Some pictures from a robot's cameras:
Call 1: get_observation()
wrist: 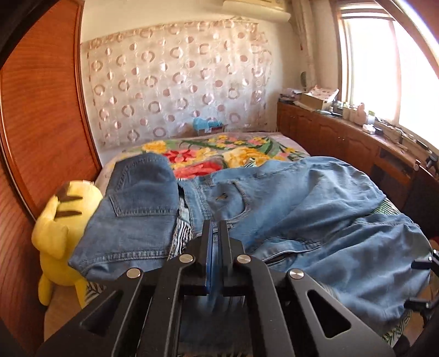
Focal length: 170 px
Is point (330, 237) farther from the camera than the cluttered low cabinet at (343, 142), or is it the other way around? cluttered low cabinet at (343, 142)
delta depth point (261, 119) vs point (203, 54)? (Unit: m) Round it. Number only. 0.5
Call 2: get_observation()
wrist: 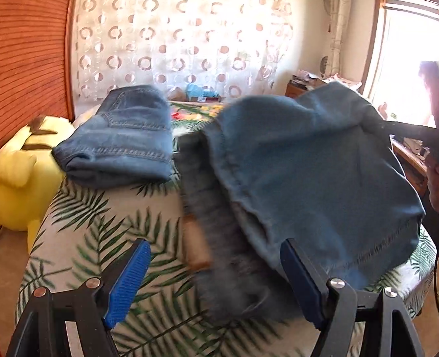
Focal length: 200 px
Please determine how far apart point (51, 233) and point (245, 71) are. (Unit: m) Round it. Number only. 2.2
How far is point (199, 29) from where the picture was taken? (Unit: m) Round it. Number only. 1.6
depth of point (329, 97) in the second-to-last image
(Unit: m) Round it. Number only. 1.3
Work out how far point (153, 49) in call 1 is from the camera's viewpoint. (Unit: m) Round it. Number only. 1.3
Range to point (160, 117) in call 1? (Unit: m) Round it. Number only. 1.8
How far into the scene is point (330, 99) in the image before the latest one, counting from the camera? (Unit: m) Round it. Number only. 1.3
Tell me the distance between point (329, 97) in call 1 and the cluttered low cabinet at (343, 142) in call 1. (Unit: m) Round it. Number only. 0.6
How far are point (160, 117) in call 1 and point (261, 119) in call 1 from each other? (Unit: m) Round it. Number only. 1.2
